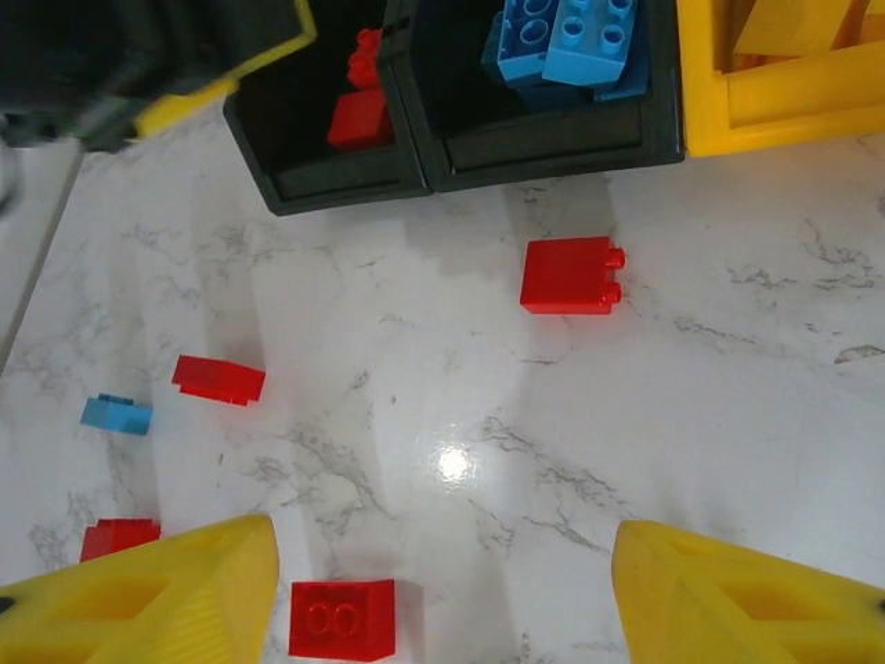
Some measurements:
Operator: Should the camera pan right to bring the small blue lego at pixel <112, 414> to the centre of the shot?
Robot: No.
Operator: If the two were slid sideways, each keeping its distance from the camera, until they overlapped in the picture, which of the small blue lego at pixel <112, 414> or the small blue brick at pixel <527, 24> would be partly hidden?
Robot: The small blue lego.
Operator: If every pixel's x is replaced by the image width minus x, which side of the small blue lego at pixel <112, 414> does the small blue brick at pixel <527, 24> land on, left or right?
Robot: Left.
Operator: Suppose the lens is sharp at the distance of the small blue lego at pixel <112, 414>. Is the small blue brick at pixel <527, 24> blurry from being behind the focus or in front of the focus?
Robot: In front of the focus.
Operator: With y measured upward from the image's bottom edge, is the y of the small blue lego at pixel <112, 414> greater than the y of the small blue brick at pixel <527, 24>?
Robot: No.
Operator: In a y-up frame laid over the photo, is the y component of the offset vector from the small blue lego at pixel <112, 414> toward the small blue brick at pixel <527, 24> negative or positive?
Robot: Positive.
